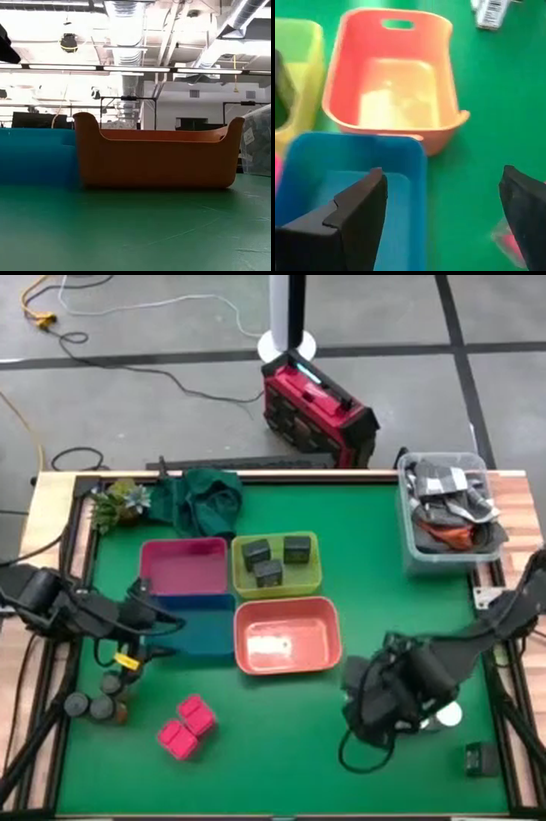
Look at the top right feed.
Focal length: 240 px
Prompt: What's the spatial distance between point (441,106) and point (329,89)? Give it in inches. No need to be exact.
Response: 6 inches

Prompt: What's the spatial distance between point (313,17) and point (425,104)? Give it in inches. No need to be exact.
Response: 11 inches

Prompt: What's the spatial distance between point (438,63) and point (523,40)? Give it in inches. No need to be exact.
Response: 9 inches

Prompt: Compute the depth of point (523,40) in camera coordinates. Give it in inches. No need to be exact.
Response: 19 inches

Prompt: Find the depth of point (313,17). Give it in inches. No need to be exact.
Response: 18 inches

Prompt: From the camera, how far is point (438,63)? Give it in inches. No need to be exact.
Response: 15 inches

